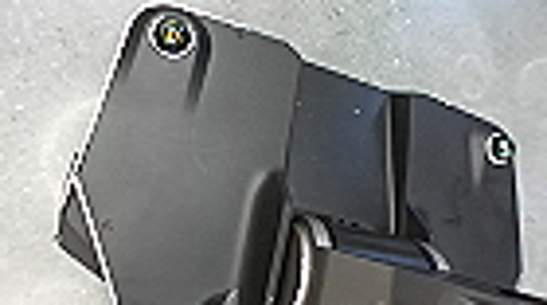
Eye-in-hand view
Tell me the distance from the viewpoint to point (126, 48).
16.4 inches.
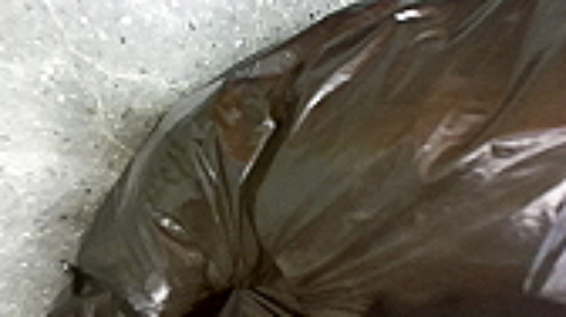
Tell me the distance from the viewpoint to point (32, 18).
7.8 inches.
